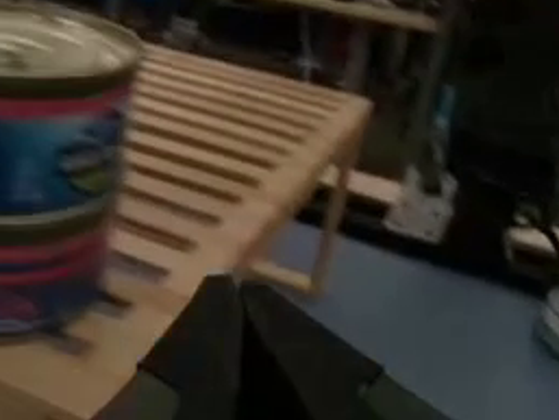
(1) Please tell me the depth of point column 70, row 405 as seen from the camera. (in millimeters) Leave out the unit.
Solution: 185
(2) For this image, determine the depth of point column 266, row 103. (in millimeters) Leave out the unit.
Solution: 479
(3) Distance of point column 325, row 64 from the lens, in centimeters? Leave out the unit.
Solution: 310.5
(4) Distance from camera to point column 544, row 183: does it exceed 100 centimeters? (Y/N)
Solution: N.
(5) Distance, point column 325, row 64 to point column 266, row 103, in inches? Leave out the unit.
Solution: 106.0
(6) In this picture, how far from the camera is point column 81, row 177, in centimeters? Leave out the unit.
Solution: 18.7
